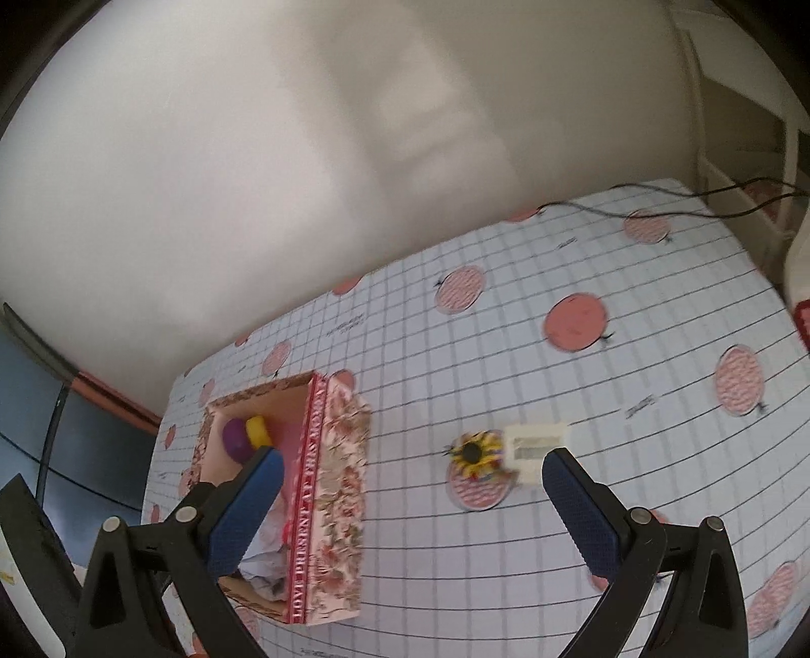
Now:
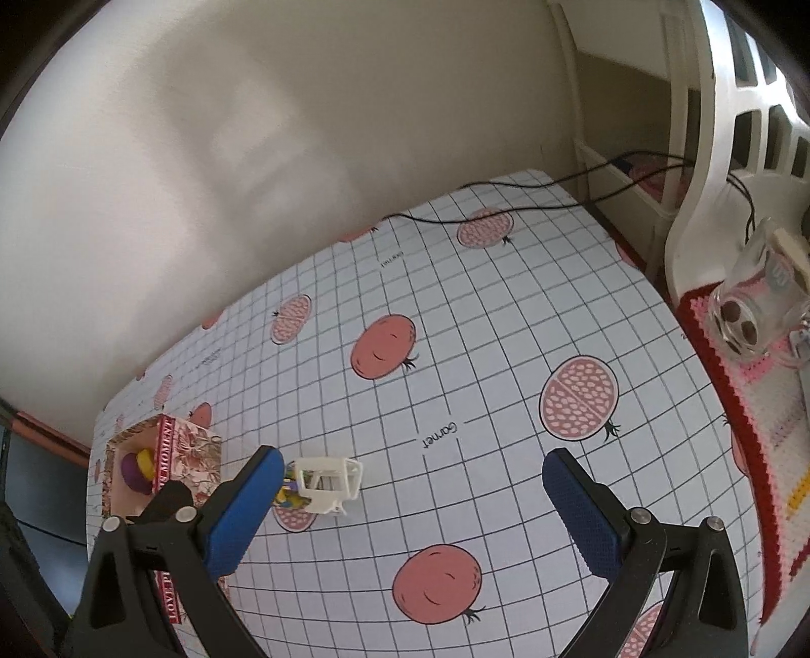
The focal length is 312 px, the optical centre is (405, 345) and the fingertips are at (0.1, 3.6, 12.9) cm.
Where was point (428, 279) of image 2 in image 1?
[608, 265]
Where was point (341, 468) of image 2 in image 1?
[562, 435]
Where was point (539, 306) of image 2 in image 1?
[703, 301]
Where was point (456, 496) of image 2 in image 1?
[655, 463]
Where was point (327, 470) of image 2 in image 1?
[537, 439]
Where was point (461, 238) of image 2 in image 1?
[629, 232]
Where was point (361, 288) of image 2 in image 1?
[541, 266]
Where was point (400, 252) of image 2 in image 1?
[574, 237]
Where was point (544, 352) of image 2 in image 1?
[713, 339]
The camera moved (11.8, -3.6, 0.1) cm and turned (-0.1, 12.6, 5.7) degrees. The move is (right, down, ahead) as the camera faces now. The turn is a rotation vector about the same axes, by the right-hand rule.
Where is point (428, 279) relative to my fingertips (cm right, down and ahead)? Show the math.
Match in image 1: (608, 265)
Lens distortion: too large to triangulate
Depth ≈ 30.7 cm
Right of the camera = (x − centre x) × depth ÷ focal length = (428 − 405) × 30.7 ÷ 312 = 2.3 cm
Down from the camera = (y − centre y) × depth ÷ focal length = (279 − 345) × 30.7 ÷ 312 = -6.5 cm
Offset = (right, down, depth) − fingertips = (2.3, -6.5, 30.7) − (0.1, 3.6, 12.9) = (2.2, -10.1, 17.8) cm
Would closing now pinch that exact spot? no
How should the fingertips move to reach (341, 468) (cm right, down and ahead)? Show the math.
Match in image 1: (562, 435)
Lens distortion: too large to triangulate
Depth ≈ 21.9 cm
Right of the camera ≈ -4.9 cm
Down from the camera ≈ 9.3 cm
Offset = (right, down, depth) − fingertips = (-4.9, 9.3, 21.9) − (0.1, 3.6, 12.9) = (-5.0, 5.7, 9.0) cm
Would closing now pinch that exact spot? no
